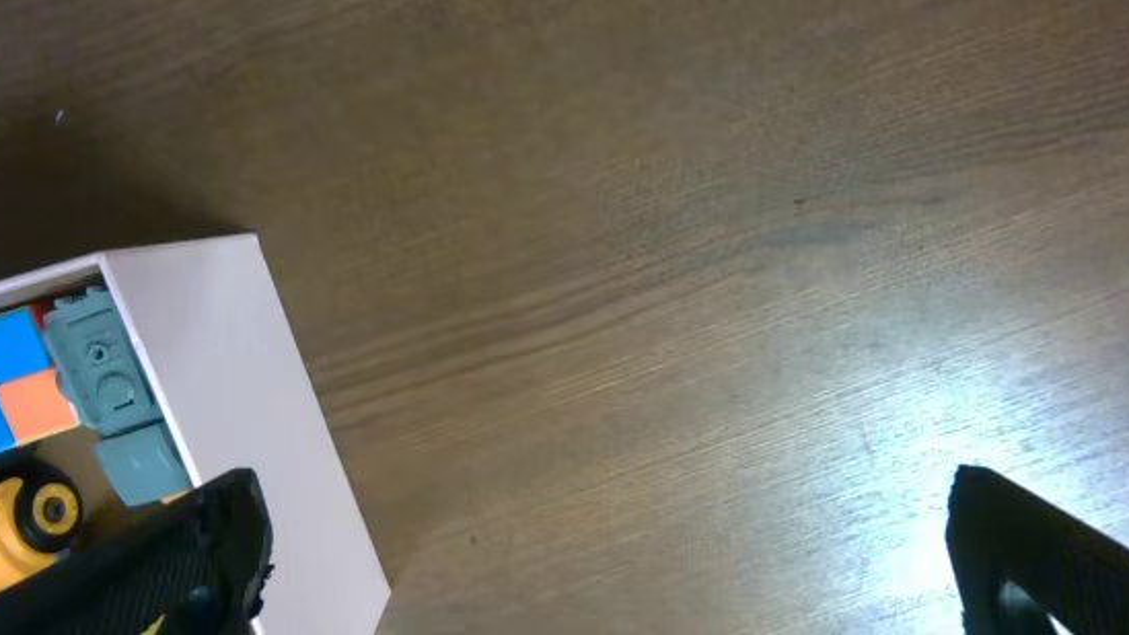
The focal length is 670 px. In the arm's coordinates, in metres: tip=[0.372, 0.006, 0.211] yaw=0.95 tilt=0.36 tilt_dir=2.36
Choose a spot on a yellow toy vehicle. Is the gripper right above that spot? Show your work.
Yellow toy vehicle: pixel (9, 510)
Spot straight below the gripper: (566, 301)
Error right in the picture ≈ -0.233 m
Error up in the picture ≈ -0.083 m
Picture right, in the arm's axes = (cos(yaw), sin(yaw)) = (cos(0.95), sin(0.95)) = (0.582, 0.813)
Picture up, in the arm's axes = (-sin(yaw), cos(yaw)) = (-0.813, 0.582)
Move = error right × picture right + error up × picture up = -0.233 × (0.582, 0.813) + (-0.083) × (-0.813, 0.582) = (-0.068, -0.238) m
Goal = tip + move = (0.372, 0.006) + (-0.068, -0.238) = (0.304, -0.232) m
Length of the move = √((-0.068)² + (-0.238)²) = 0.248 m
Lined up (within 0.02 m)? 0.248 ≥ 0.02, so no
